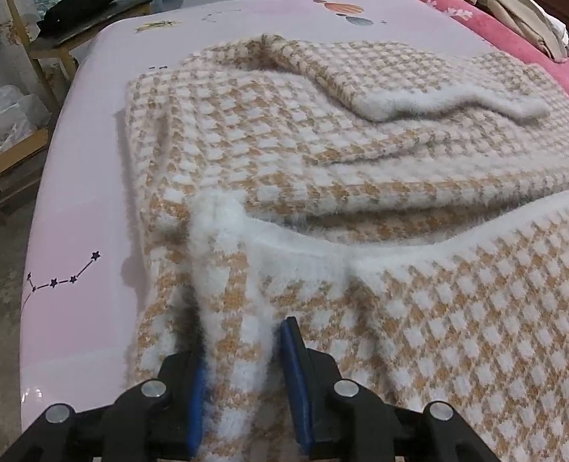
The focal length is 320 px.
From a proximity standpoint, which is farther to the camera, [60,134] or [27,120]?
[27,120]

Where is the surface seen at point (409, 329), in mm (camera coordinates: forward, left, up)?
(108, -48, -35)

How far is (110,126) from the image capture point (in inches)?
8.57

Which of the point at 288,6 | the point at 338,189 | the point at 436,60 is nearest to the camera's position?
the point at 338,189

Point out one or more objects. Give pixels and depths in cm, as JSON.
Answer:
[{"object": "pink table", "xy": [77, 227], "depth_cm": 16.1}]

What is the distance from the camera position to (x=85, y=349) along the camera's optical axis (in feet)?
0.40

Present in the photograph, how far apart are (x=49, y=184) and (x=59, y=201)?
0.03 metres

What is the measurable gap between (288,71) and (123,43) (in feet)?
0.93

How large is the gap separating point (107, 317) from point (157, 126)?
114mm

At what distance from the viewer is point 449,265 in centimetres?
12.0

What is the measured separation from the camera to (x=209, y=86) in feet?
0.57

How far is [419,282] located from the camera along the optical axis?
11.6 cm

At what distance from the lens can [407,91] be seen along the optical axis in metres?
0.17

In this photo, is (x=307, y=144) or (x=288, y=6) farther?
(x=288, y=6)

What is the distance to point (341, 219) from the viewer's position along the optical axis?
0.436ft

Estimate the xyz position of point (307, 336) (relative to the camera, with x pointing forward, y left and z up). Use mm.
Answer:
(111, -9, -38)

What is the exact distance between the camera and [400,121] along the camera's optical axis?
0.534 ft

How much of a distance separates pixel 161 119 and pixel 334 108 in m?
0.10
